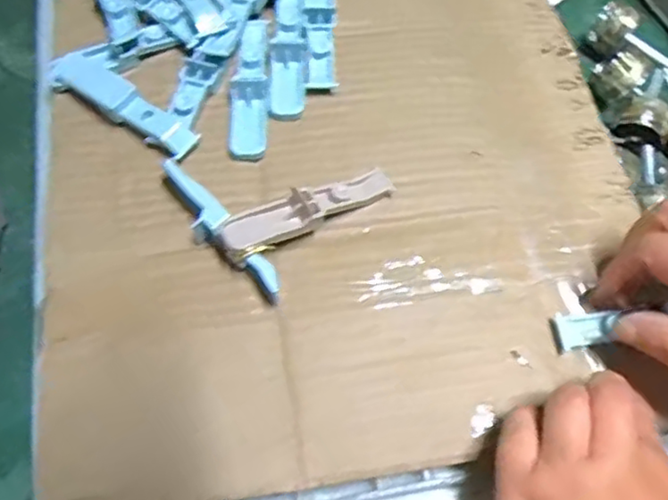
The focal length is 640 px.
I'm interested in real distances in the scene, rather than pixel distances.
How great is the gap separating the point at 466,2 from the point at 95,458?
1.202ft

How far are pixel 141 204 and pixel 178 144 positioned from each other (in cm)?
4.0

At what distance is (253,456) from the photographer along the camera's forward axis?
0.30m

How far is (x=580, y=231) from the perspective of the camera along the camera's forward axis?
366 millimetres

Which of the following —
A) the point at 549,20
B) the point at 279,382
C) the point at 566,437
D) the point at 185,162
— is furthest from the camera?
the point at 549,20

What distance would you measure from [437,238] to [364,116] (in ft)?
0.30

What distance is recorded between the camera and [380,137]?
1.273 feet

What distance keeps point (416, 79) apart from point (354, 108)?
0.158 feet

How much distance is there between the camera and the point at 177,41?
0.40 m

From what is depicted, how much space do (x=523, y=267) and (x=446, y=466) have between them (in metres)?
0.12

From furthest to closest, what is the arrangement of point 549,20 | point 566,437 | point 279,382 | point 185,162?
point 549,20, point 185,162, point 279,382, point 566,437

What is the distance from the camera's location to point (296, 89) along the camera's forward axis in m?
0.39

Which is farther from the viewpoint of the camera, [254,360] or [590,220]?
[590,220]

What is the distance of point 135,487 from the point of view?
0.29 m

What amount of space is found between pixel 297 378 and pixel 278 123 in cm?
15.4

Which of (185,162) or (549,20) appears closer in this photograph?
(185,162)

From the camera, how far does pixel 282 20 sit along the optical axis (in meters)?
0.41

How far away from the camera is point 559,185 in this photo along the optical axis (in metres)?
0.38

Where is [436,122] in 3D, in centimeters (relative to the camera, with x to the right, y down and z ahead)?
(6.3, -7.9, 39.5)

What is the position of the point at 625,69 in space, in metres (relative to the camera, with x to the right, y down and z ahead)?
(0.334, -0.207, 0.733)

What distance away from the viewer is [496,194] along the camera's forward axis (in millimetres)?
373

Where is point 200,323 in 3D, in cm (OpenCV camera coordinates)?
(-6.9, 3.8, 33.1)
